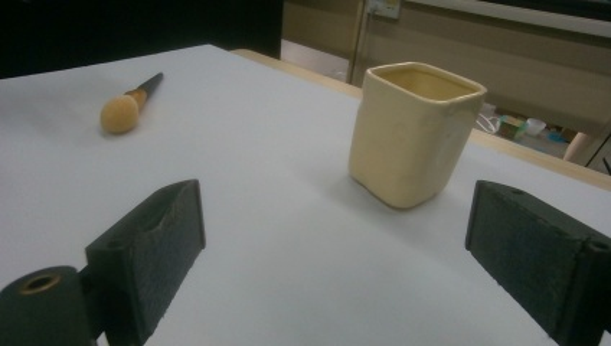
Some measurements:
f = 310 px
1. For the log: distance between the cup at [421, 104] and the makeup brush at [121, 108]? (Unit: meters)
Best guess: 0.314 meters.
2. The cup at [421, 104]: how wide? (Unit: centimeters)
About 9.7 centimeters.
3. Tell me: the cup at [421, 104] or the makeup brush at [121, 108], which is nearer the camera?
It's the cup.
